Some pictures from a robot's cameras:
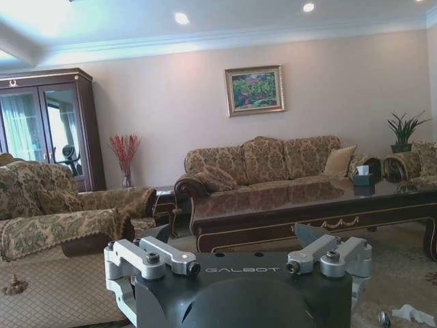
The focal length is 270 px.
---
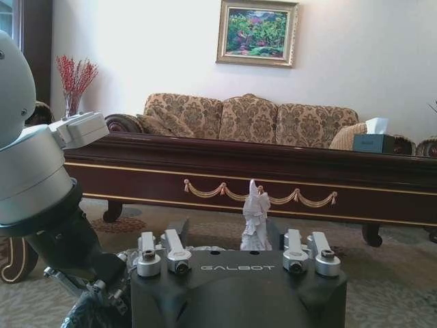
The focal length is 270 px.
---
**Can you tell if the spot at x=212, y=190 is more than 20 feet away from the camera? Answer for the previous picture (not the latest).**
no

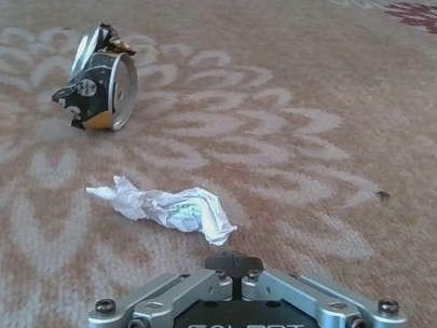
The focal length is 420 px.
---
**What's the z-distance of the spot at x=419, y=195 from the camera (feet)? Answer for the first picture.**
5.7

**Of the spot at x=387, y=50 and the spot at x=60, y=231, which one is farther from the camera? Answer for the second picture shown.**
spot at x=387, y=50

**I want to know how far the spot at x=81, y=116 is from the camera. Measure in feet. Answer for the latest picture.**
0.9

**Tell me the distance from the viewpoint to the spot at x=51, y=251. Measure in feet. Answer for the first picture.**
4.2

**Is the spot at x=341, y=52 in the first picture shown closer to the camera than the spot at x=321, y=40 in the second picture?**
no

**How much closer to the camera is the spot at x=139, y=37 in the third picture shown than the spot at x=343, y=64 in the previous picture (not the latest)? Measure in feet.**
7.3

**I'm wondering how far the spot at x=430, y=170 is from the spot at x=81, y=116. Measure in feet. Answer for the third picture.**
0.8

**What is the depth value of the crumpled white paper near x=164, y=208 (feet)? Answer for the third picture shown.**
0.8

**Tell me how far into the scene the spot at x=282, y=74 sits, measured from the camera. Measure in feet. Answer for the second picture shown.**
9.0

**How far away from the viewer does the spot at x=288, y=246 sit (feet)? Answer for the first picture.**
7.8

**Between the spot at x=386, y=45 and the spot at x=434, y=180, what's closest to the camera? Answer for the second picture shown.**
spot at x=434, y=180

